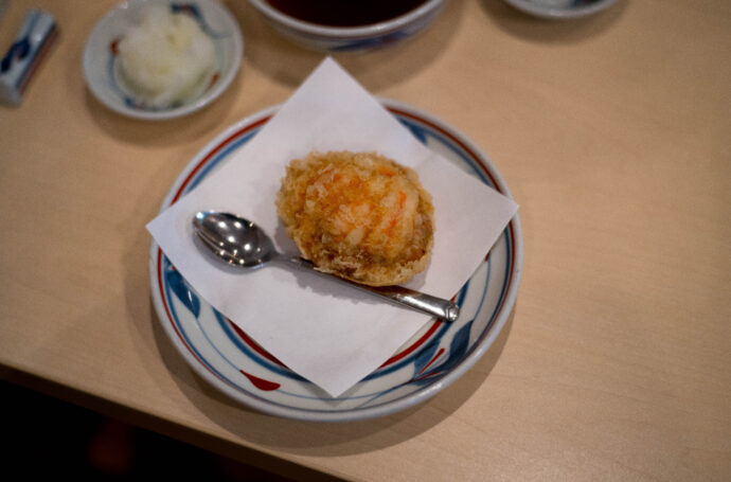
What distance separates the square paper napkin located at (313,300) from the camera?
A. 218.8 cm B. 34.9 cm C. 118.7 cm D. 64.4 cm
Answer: B
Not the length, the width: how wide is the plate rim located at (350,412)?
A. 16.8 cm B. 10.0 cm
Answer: A
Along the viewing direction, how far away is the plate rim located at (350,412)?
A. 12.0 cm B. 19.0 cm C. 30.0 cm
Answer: C
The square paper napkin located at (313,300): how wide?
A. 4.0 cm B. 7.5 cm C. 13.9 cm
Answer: C
